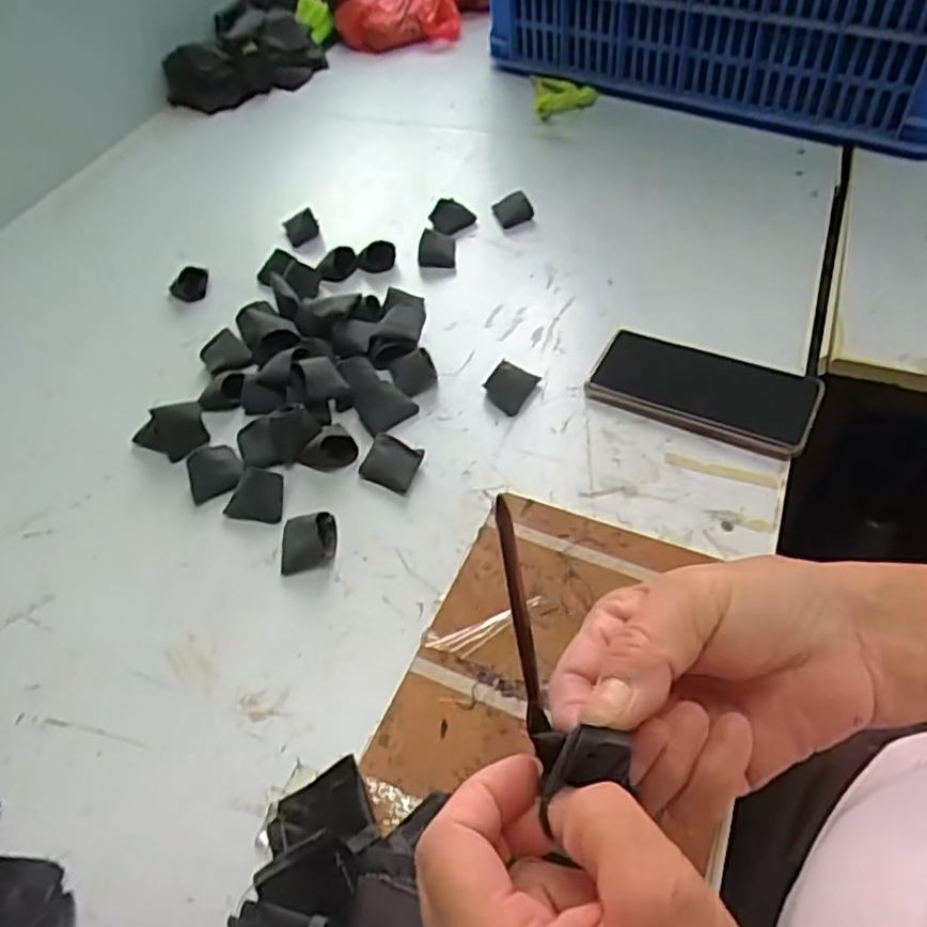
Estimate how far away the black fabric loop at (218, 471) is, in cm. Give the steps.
Edge pixels: (204, 446), (204, 503)
Actual size across the line of sight ≈ 4.3 cm
Size in the image = 503 - 446 = 57 px
Focal length ≈ 690 px
Depth = focal length × actual size / size in the image = 690 × 4.3 / 57 = 52.1 cm
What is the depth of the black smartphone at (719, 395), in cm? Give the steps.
Edge pixels: (599, 360), (813, 425)
Actual size across the line of sight ≈ 16.8 cm
Size in the image = √((813 - 599)² + (425 - 360)²) = 224 px
Depth = focal length × actual size / size in the image = 690 × 16.8 / 224 = 51.8 cm
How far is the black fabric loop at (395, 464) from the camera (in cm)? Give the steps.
Edge pixels: (367, 453), (415, 475)
Actual size across the line of sight ≈ 3.9 cm
Size in the image = √((415 - 367)² + (475 - 453)²) = 53 px
Depth = focal length × actual size / size in the image = 690 × 3.9 / 53 = 50.8 cm
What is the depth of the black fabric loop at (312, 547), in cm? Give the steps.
Edge pixels: (308, 514), (308, 571)
Actual size across the line of sight ≈ 3.9 cm
Size in the image = 571 - 514 = 57 px
Depth = focal length × actual size / size in the image = 690 × 3.9 / 57 = 47.2 cm
